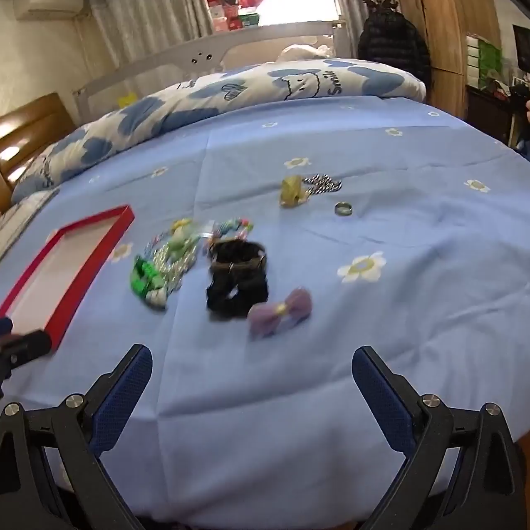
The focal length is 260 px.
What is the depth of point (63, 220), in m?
0.53
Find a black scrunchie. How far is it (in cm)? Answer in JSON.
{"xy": [239, 262], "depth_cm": 24.7}
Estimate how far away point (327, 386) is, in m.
0.15
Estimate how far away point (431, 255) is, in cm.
19.4
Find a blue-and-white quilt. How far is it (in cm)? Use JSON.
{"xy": [188, 102], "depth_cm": 78.4}
